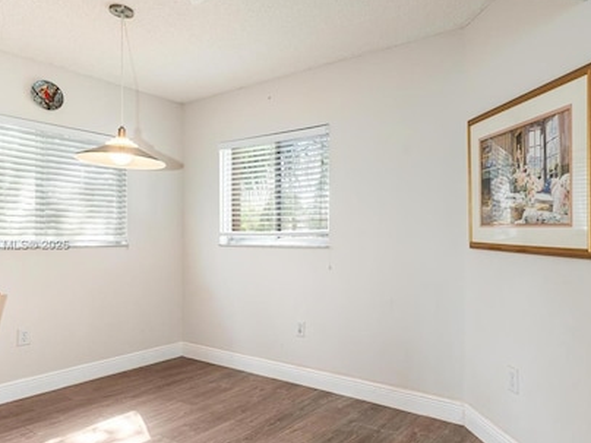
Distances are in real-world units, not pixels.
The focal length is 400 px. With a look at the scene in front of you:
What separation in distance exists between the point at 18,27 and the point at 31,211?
1374 mm

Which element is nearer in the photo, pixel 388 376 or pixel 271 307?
pixel 388 376

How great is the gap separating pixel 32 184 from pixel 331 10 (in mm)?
2777

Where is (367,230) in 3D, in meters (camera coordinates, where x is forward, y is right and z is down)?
(3.10, 0.58, 0.07)

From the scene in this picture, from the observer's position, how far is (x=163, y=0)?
2.62 meters

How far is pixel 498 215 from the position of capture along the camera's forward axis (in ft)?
7.12

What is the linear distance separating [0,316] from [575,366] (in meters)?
3.92

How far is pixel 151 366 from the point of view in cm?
417

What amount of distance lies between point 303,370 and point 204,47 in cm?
272

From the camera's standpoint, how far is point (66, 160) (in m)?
3.84

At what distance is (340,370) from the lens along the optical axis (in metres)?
3.22

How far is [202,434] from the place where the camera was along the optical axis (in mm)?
2628

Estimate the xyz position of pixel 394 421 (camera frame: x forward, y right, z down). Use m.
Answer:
(2.64, 0.69, 1.40)

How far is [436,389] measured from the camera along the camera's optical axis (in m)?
2.67

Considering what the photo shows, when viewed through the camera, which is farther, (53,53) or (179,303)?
(179,303)

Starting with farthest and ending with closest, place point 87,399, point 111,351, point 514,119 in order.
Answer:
point 111,351 → point 87,399 → point 514,119

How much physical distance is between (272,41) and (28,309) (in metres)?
2.87

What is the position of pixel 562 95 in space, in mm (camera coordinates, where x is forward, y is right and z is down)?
(1732, 1234, -580)

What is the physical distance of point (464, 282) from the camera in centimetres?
257

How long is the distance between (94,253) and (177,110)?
1.73 meters

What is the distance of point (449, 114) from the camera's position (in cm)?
269

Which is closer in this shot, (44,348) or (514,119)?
(514,119)

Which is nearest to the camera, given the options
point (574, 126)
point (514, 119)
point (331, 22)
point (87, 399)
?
point (574, 126)
